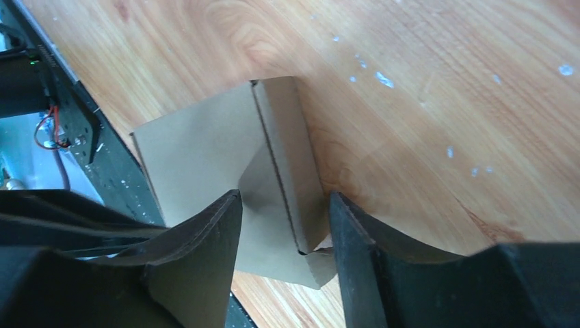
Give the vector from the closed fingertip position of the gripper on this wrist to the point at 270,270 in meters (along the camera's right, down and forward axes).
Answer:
(-0.003, 0.041, 0.010)

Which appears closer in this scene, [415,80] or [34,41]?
[415,80]

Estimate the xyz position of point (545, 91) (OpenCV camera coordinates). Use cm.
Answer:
(8.0, -2.2, 8.9)

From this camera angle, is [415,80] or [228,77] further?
[228,77]

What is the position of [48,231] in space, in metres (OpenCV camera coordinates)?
(-0.093, 0.027, 0.114)

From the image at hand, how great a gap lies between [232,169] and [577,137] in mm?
132

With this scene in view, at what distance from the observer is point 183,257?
67 millimetres

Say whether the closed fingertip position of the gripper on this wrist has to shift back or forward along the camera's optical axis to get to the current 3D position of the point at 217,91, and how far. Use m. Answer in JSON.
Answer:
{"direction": "forward", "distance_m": 0.029}

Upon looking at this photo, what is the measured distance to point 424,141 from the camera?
0.116 metres

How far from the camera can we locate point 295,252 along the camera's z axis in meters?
0.142

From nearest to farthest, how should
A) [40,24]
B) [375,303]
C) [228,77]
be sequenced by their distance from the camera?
[375,303] → [228,77] → [40,24]

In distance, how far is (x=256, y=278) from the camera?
22.0 cm

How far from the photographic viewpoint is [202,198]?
0.172 m

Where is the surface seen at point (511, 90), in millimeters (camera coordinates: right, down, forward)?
(73, -23, 94)

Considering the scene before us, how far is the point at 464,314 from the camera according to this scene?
0.040 m

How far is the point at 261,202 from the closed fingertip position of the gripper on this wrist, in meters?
0.008

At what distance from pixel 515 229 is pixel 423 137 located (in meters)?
0.047

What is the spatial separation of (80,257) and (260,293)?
0.137 metres

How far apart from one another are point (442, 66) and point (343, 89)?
0.040 metres

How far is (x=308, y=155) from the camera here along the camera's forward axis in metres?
0.146

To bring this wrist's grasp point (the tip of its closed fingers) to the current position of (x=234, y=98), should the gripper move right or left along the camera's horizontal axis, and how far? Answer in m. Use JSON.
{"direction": "left", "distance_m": 0.018}

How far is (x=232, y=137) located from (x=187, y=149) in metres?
0.040

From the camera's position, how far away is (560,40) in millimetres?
84

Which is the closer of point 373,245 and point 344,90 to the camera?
point 373,245

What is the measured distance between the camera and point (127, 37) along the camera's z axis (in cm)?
21.7

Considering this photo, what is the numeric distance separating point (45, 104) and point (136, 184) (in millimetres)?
142

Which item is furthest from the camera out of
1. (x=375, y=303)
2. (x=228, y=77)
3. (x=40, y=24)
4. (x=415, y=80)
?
(x=40, y=24)
